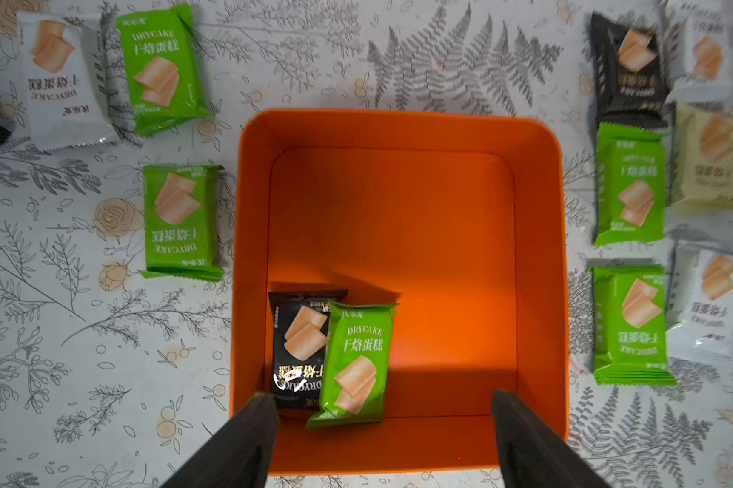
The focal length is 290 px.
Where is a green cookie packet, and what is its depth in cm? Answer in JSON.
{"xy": [360, 327], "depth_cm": 18.4}
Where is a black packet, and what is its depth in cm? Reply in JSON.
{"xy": [298, 375], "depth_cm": 19.1}
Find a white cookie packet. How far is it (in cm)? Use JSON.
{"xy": [62, 45], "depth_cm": 19.5}
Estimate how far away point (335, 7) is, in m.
0.23
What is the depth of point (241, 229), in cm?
16.7
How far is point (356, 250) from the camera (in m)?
0.22
